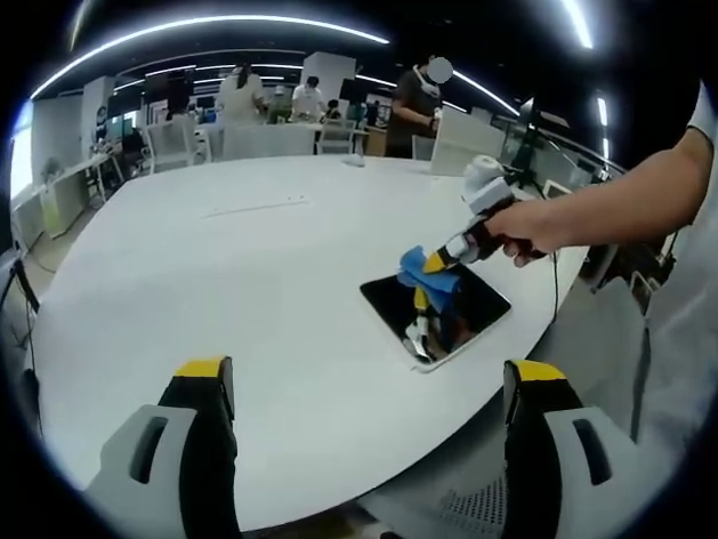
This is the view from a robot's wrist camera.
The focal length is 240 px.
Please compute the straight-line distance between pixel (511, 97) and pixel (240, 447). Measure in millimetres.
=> Approximately 6296 millimetres.
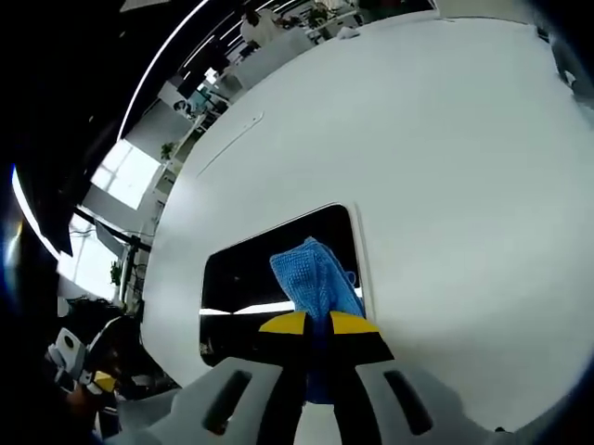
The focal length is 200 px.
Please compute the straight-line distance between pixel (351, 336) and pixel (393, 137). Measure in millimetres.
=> Approximately 170 millimetres.
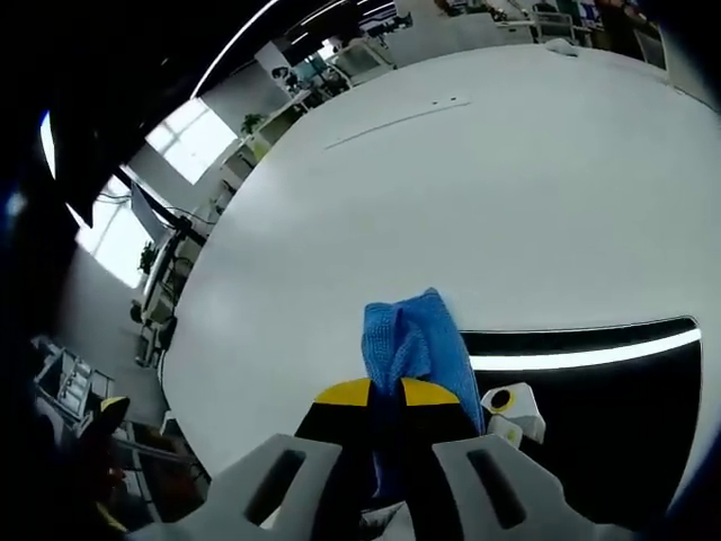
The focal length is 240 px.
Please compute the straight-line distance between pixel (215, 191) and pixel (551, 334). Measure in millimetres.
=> Approximately 5343 millimetres.
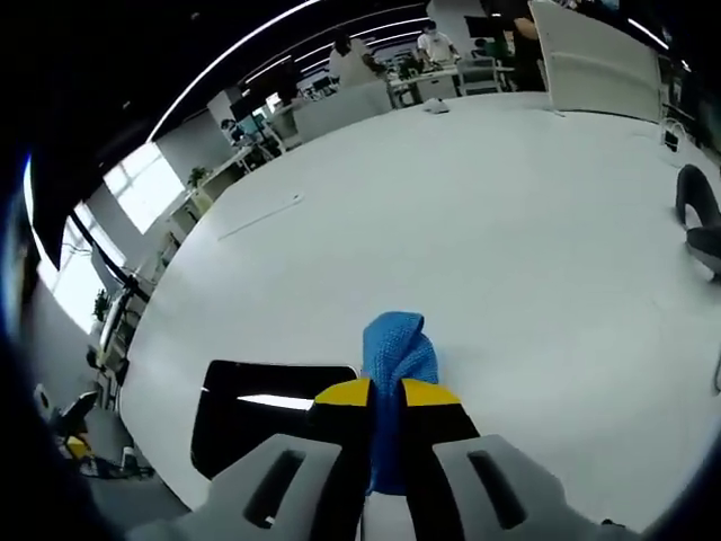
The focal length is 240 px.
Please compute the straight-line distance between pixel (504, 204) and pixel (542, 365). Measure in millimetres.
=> Approximately 192 millimetres.
